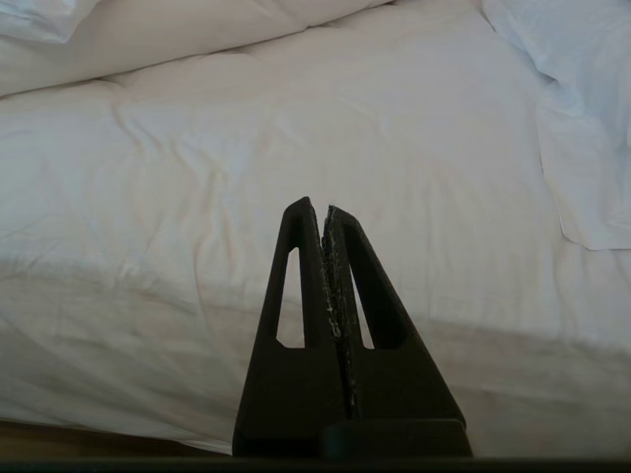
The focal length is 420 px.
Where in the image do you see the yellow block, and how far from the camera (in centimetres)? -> Yellow block not found
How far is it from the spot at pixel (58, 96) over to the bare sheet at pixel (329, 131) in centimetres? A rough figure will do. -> 31
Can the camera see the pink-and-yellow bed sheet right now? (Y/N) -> N
